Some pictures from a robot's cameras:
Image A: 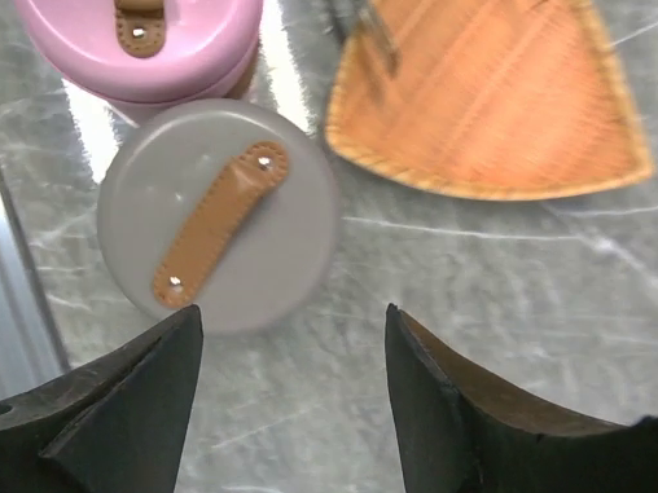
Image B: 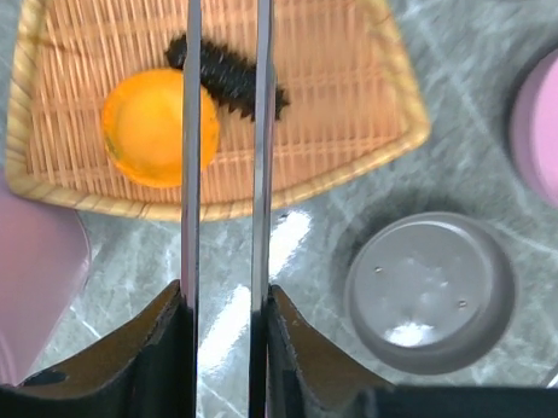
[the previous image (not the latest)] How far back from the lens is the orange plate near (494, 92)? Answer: 39.6 centimetres.
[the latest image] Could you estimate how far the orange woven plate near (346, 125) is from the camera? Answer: 28.4 centimetres.
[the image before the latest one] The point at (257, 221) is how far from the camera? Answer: 21.7 centimetres.
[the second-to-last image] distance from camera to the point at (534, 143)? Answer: 39.1 centimetres.
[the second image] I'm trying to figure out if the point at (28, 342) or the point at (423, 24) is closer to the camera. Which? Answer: The point at (28, 342).
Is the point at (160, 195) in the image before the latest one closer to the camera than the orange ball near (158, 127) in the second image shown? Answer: Yep.
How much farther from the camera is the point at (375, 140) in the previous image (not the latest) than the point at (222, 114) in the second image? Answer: 8.3 centimetres.
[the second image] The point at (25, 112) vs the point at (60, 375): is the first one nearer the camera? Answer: Nope.
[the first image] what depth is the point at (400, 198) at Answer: 39.8 centimetres.
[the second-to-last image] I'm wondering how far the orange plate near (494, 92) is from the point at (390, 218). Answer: 12.4 centimetres.
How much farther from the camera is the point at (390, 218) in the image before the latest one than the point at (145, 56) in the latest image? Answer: 12.9 centimetres.
